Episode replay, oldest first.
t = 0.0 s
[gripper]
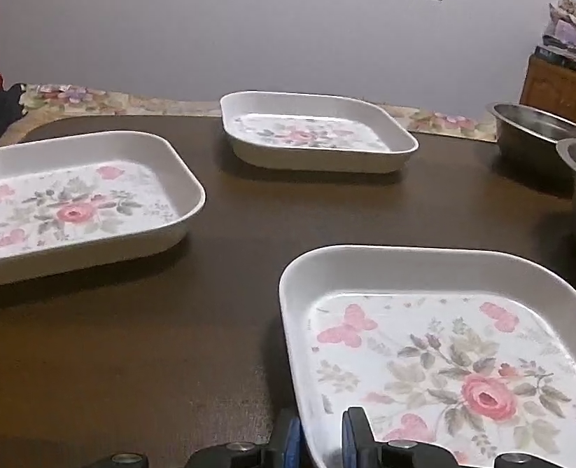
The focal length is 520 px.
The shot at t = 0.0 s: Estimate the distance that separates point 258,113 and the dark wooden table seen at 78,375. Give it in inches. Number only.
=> 13.2
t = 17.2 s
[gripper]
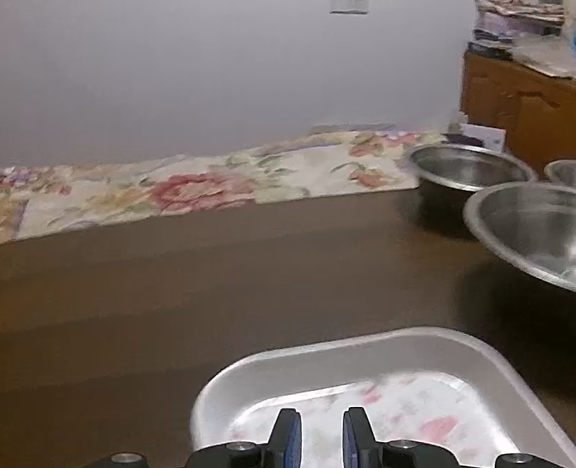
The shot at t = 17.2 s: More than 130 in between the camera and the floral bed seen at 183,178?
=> no
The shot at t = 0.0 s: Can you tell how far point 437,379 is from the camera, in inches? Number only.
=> 7.5
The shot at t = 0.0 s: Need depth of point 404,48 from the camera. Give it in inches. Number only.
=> 86.4
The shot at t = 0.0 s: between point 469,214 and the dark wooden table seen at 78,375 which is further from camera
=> point 469,214
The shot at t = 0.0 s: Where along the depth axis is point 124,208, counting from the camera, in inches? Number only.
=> 11.7
